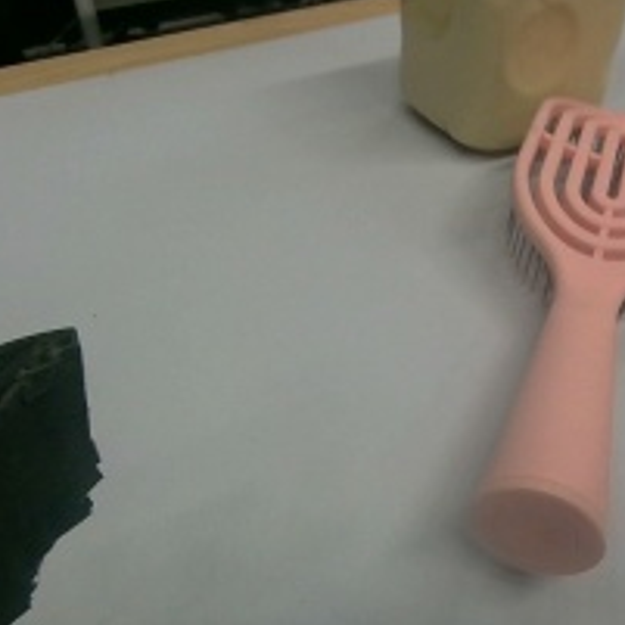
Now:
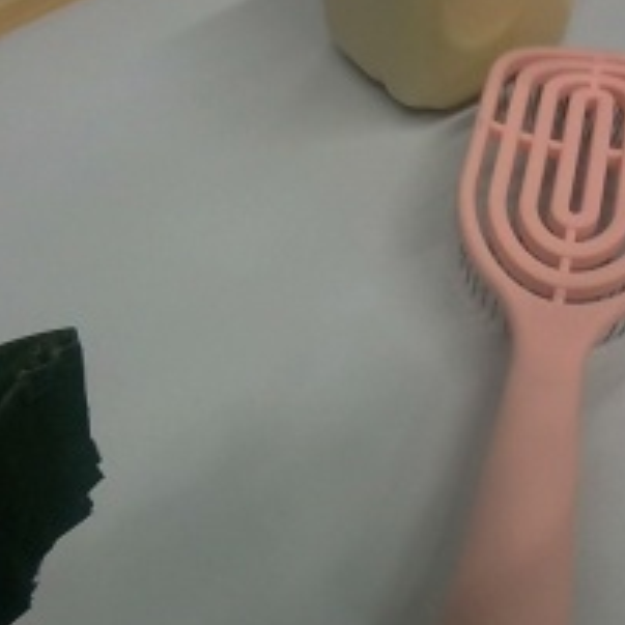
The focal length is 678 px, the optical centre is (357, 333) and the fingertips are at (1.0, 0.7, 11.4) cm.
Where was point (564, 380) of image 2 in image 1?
[602, 311]
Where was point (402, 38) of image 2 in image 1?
[470, 77]
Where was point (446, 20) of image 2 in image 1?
[507, 63]
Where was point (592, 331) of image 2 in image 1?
out of view
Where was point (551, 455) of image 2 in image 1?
[593, 354]
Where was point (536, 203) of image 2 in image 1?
[579, 190]
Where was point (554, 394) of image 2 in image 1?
[593, 318]
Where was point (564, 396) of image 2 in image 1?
[602, 321]
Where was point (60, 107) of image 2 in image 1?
[158, 123]
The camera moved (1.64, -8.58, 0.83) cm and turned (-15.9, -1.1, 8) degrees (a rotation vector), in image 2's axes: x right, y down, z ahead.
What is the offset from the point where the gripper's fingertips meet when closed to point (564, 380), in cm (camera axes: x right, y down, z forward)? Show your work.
Same point in image 1: (602, 311)
Lens distortion: small
Corrected for the turn = (602, 311) rotated by (15.9, 1.1, -8) degrees = (612, 77)
Parallax in y = 77 - 380 = -303 px
Pixels from centre = 77 - 333 = -256 px
Depth = (focal length * move down - pixels from centre * move ahead) / parallax = (678 * (-8.58) - (-256) * 0.83) / (-303) = (-5817.24 - (-212.48)) / (-303) = -5604.76 / (-303) = 18.5 cm
Right of the camera = (x - centre x) * depth / focal length = (564 - 357) * 18.5 / 678 = 5.6 cm
Down from the camera = (y - centre y) * depth / focal length = (380 - 333) * 18.5 / 678 = 1.3 cm
Offset = (right, down, depth) - fingertips = (5.6, 1.3, 18.5) - (1.0, 0.7, 11.4) = (4.6, 0.6, 7.1) cm
Between the fingers? no
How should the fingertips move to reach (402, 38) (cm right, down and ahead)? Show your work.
Same point in image 1: (470, 77)
Lens distortion: small
Corrected for the turn = (470, 77) rotated by (15.9, 1.1, -8) degrees = (446, -189)
Parallax in y = -189 - 38 = -227 px
Pixels from centre = -189 - 333 = -522 px
Depth = (focal length * move down - pixels from centre * move ahead) / parallax = (678 * (-8.58) - (-522) * 0.83) / (-227) = (-5817.24 - (-433.26)) / (-227) = -5383.98 / (-227) = 23.7 cm
Right of the camera = (x - centre x) * depth / focal length = (402 - 357) * 23.7 / 678 = 1.6 cm
Down from the camera = (y - centre y) * depth / focal length = (38 - 333) * 23.7 / 678 = -10.3 cm
Offset = (right, down, depth) - fingertips = (1.6, -10.3, 23.7) - (1.0, 0.7, 11.4) = (0.6, -11.0, 12.3) cm
Between the fingers? no
